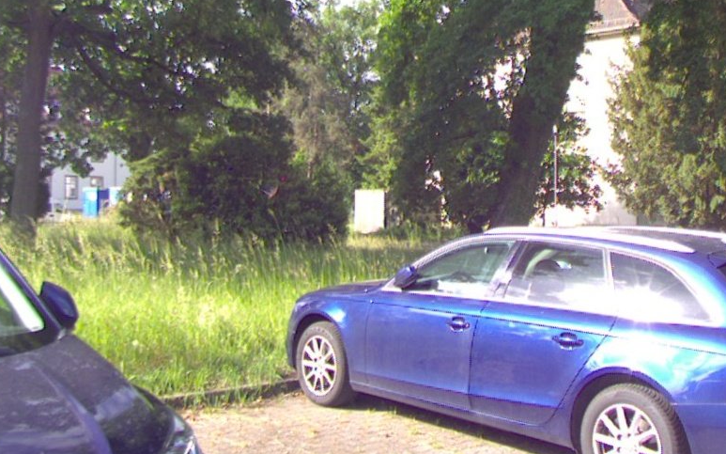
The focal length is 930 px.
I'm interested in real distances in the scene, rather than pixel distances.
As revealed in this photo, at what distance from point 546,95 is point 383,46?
1014 centimetres

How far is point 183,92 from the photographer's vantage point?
27909mm

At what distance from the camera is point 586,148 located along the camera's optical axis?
44715mm

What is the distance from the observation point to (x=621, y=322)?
5240 mm

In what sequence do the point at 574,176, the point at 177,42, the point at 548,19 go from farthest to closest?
1. the point at 574,176
2. the point at 177,42
3. the point at 548,19

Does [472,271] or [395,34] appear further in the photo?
[395,34]

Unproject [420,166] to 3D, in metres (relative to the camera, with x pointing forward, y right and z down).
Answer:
(25.03, 1.54, -1.55)

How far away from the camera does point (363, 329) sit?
270 inches

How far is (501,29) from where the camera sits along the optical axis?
2080 centimetres

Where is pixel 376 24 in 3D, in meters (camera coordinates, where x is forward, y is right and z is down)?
(31.34, 0.45, -6.55)

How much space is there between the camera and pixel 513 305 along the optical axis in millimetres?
5796

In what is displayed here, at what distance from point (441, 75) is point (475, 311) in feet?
54.1

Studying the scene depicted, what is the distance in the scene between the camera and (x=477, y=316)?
5972mm

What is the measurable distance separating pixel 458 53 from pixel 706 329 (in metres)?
17.6

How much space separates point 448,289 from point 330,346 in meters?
1.38

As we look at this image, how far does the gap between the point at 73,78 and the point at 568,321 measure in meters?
25.2

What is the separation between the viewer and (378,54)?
2897cm

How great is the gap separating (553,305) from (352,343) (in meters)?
1.84

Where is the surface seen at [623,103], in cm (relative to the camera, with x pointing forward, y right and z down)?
(4430, 1244, -565)

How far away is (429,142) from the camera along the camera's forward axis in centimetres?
2231

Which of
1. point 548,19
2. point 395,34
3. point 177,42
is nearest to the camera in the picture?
point 548,19

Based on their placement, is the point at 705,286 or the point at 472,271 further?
the point at 472,271

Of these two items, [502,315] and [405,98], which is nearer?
[502,315]
